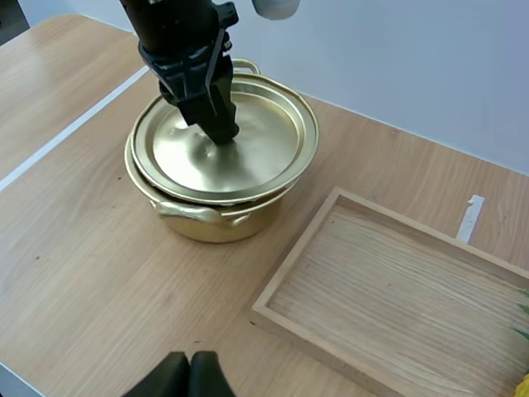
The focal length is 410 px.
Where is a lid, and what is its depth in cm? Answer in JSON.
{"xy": [274, 147], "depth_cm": 36.8}
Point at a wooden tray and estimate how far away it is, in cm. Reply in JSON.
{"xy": [399, 305], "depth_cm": 35.3}
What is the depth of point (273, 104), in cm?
40.0
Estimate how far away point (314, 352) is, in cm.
33.1
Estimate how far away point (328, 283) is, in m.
0.37
